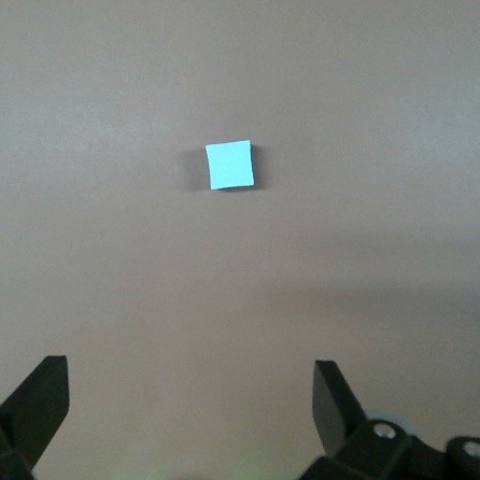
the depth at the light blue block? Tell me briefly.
About 56.3 cm from the camera.
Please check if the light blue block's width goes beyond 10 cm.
no
